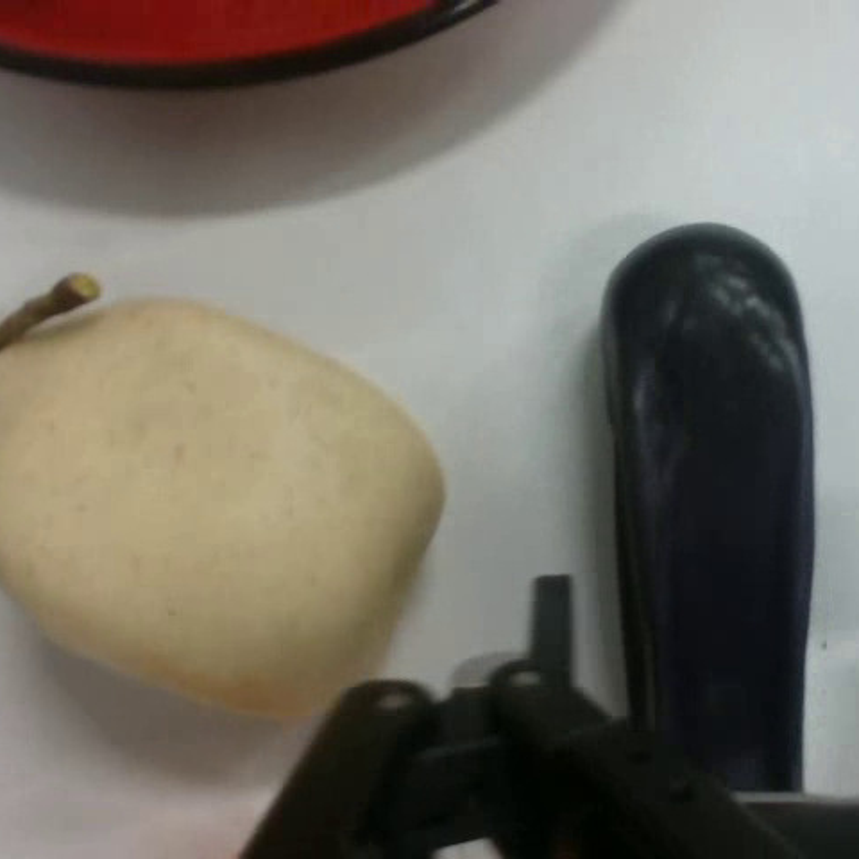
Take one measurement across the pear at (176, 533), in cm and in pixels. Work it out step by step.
Real size ≈ 6.3 cm
Endpoints: (125, 672), (255, 325)
Apparent size = √((255 - 125)² + (672 - 325)²) = 371 px
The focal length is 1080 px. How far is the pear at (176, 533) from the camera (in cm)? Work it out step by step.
Depth = focal length · real size / apparent size = 1080 · 6.3 / 371 = 18.3 cm
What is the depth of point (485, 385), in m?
0.239
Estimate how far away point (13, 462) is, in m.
0.178
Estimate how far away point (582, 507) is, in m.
0.235
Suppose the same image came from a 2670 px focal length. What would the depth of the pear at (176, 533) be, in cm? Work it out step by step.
Depth = focal length · real size / apparent size = 2670 · 6.3 / 371 = 45.3 cm
